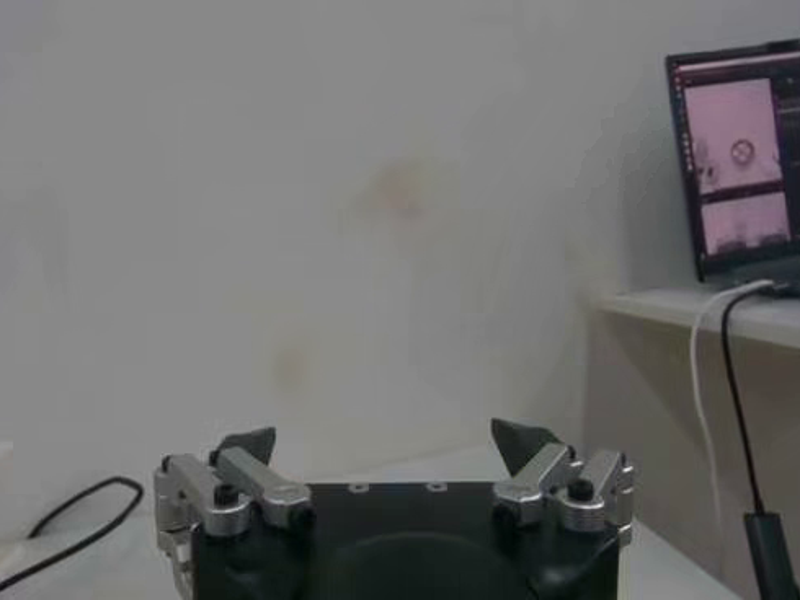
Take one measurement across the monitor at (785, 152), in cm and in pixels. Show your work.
True size ~ 25.0 cm
Edges: (771, 43), (799, 253)
Size in pixels = sqrt((799 - 771)**2 + (253 - 43)**2) = 212 px
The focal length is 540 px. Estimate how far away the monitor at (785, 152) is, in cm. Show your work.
Depth = focal length * true size / size in pixels = 540 * 25.0 / 212 = 63.7 cm
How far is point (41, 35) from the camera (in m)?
0.556
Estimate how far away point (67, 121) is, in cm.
56.8
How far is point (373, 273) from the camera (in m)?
0.642
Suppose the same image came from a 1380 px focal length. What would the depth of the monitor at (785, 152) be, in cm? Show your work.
Depth = focal length * true size / size in pixels = 1380 * 25.0 / 212 = 162.7 cm
